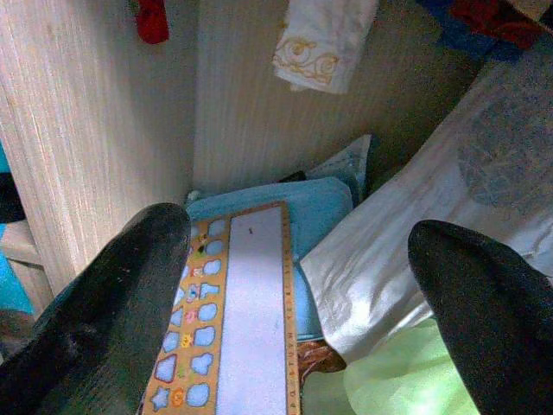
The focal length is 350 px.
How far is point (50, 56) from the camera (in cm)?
22.9
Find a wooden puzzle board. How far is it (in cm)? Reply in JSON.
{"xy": [227, 360], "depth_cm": 44.0}
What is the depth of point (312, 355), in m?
0.426
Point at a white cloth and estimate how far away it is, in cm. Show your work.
Position in the image: (317, 54)
Endpoints: (285, 29), (360, 52)
Apparent span = √((360 - 285)² + (52 - 29)²) = 78 px
Actual span ≈ 7.3 cm
Depth = focal length × actual span / apparent span = 350 × 7.3 / 78 = 32.8 cm
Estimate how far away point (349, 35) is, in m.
0.313
